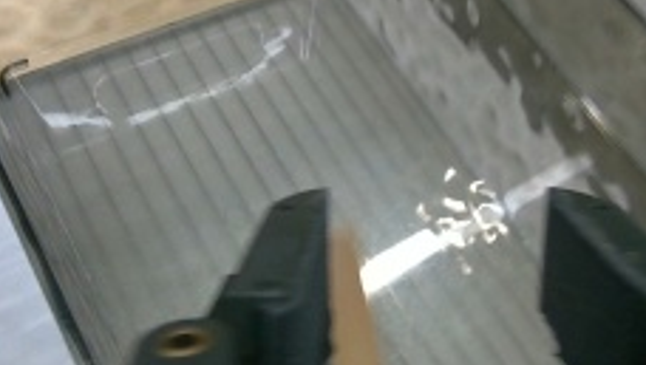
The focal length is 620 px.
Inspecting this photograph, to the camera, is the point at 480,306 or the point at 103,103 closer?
the point at 480,306

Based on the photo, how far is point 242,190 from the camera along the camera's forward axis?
23.9 centimetres

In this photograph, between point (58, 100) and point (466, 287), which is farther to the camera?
point (58, 100)

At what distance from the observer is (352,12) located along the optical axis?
0.935 ft

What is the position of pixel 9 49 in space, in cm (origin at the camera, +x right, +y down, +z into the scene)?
(-11.7, -5.0, 24.6)

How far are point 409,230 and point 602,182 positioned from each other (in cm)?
7.6

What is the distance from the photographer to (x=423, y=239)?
236 mm

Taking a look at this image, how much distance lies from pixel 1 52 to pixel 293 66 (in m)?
0.110

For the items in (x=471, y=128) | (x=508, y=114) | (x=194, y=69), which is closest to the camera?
(x=508, y=114)

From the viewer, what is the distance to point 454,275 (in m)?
0.229

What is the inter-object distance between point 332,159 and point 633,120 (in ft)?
0.377

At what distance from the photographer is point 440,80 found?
24.6 centimetres

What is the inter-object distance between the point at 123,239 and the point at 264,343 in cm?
16.3

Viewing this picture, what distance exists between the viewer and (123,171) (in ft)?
0.781

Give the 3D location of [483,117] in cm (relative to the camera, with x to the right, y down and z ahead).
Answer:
(6.1, -2.5, 23.0)

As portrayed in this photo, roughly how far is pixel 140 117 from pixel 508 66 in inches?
5.59

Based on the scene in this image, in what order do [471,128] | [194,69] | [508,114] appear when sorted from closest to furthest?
1. [508,114]
2. [471,128]
3. [194,69]

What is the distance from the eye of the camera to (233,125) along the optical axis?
0.252 m

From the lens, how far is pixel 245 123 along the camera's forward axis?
253 mm

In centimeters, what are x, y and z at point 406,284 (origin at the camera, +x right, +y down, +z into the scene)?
(3.1, 3.8, 22.7)

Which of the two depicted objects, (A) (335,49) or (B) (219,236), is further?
(A) (335,49)

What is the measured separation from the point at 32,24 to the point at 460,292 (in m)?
0.190

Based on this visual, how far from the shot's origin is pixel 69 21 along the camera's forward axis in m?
0.251
